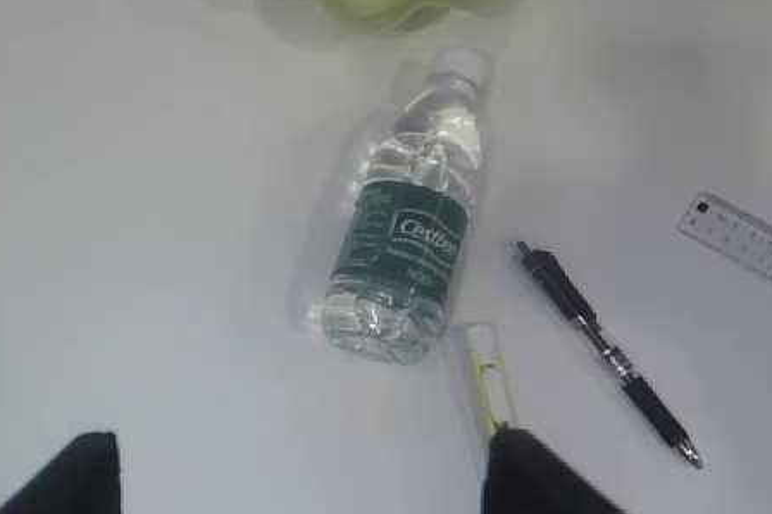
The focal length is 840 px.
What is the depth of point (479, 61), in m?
0.475
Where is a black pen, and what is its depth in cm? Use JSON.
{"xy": [538, 263], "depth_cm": 47.0}
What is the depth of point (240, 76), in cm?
52.3
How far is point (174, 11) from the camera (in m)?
0.539
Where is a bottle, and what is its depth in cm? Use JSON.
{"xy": [393, 275], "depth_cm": 42.0}
